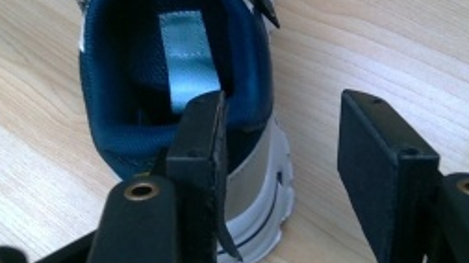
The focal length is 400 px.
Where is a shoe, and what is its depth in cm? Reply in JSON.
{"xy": [177, 6], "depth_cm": 19.1}
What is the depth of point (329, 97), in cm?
22.7
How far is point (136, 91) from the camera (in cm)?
17.7
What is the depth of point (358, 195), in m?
0.090
